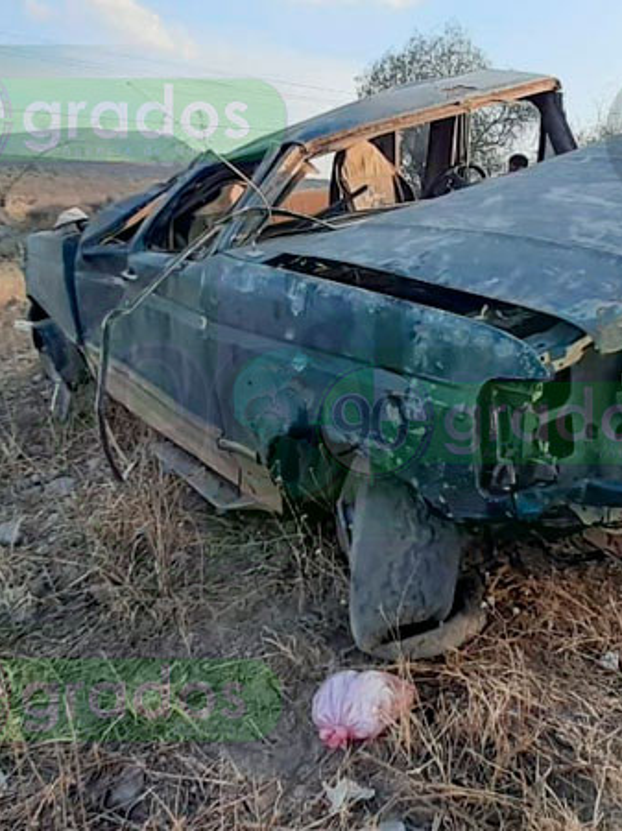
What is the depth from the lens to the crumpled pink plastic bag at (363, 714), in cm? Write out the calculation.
Opposite edges: (311, 702), (414, 702)
True span across the view ≈ 27.2 cm
Span in the image = 414 − 311 = 103 px
Focal length ≈ 850 px
Depth = focal length × true span / span in the image = 850 × 27.2 / 103 = 224.5 cm
